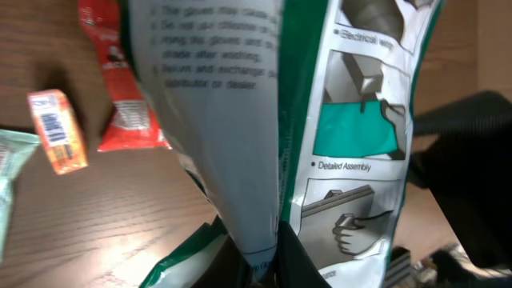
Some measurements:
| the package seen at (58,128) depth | 23.2 cm |
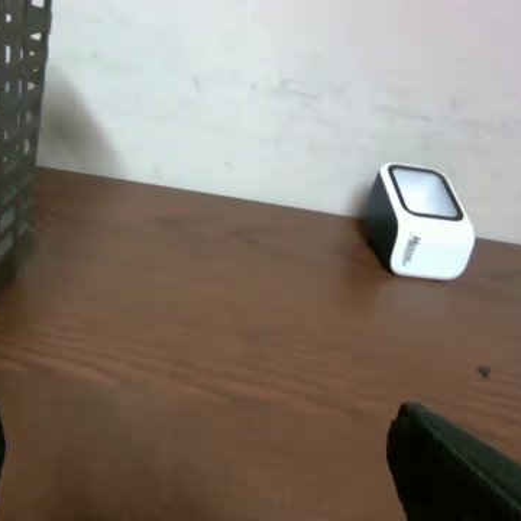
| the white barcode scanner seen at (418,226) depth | 47.7 cm |
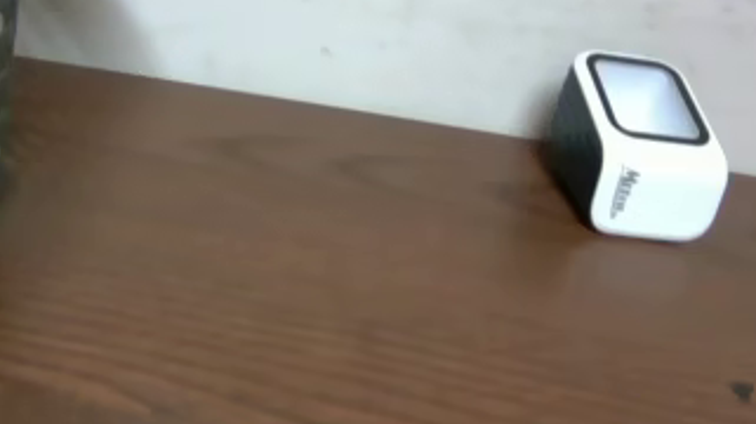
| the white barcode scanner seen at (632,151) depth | 47.7 cm |
